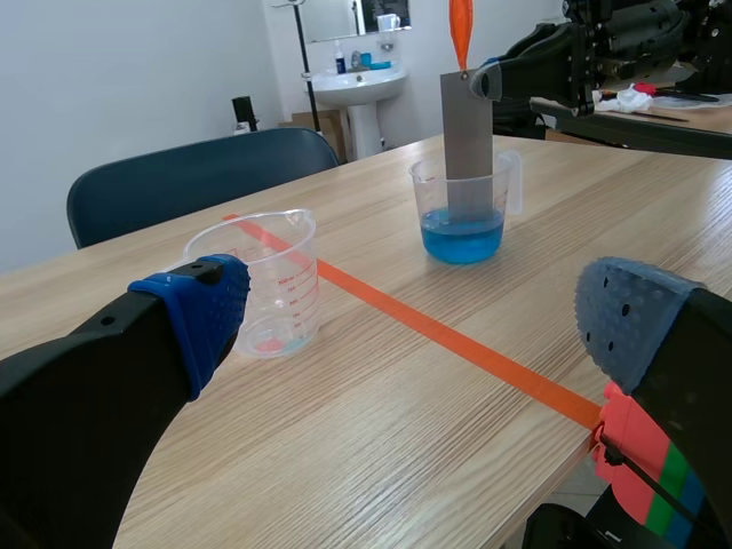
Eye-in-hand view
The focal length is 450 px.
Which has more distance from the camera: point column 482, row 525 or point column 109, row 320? Point column 482, row 525
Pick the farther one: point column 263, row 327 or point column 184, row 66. Point column 184, row 66
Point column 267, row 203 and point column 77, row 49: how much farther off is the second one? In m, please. 0.840 m
